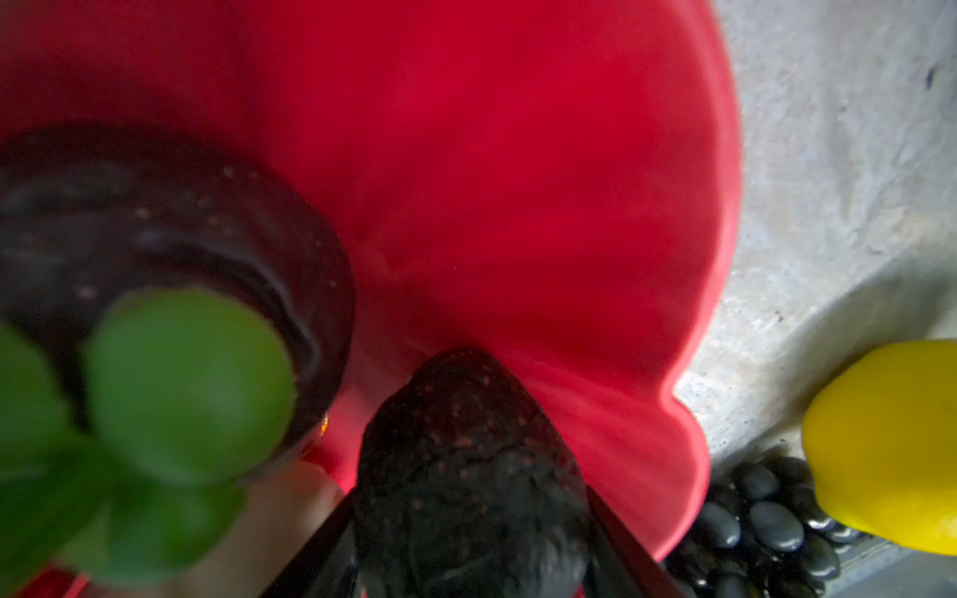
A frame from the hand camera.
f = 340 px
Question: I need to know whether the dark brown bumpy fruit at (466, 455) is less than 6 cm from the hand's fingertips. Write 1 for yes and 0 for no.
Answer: 1

